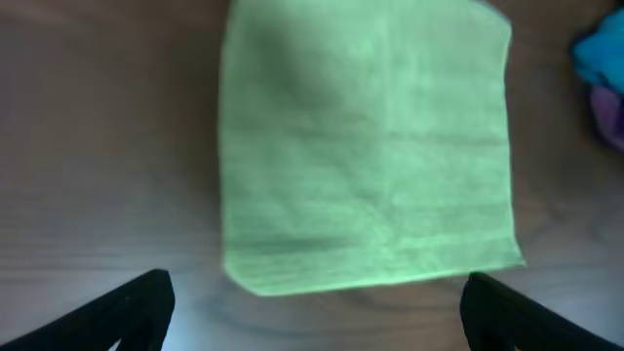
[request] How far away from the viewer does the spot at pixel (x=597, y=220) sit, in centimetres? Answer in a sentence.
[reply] Relative to the camera, the spot at pixel (x=597, y=220) sits at a depth of 38.8 cm.
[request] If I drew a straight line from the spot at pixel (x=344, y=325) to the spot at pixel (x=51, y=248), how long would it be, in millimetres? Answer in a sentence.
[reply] The 3D distance between the spot at pixel (x=344, y=325) and the spot at pixel (x=51, y=248) comes to 232 mm.
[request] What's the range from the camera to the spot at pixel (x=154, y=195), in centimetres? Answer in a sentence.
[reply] The spot at pixel (x=154, y=195) has a depth from the camera of 23.8 cm.
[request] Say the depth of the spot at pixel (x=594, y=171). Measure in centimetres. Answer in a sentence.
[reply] The camera is separated from the spot at pixel (x=594, y=171) by 39.3 cm.
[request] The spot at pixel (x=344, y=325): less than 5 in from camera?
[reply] No.
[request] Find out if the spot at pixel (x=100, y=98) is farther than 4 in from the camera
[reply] Yes.
